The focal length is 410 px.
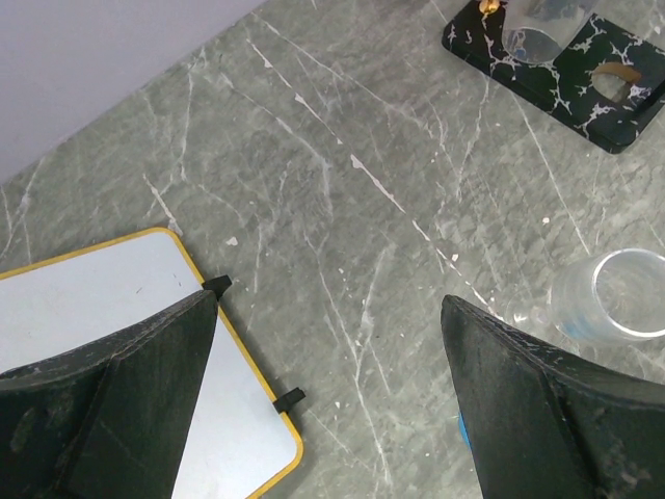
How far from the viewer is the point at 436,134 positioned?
1.632 ft

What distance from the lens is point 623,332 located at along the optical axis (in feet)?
0.839

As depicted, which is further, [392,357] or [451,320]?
[392,357]

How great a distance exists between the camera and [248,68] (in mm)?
550

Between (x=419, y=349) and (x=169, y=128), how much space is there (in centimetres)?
42.1

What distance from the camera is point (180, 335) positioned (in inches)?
4.57

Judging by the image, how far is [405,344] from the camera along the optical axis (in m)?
0.437

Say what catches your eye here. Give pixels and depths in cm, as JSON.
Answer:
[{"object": "table", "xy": [311, 157], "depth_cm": 50.6}, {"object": "board", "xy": [103, 313], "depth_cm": 39.4}]

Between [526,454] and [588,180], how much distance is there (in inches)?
18.72

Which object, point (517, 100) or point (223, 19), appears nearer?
point (517, 100)

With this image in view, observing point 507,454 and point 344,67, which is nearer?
point 507,454

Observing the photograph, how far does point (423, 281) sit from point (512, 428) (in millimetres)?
368

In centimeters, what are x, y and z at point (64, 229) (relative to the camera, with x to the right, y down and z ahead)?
(-33.9, -2.9, 51.3)

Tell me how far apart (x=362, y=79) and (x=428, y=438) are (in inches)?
17.08

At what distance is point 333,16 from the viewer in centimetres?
56.0

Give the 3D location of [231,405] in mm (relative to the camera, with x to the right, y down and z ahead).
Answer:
(-97, 148, 391)

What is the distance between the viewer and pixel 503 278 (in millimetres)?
445

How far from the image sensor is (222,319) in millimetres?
435
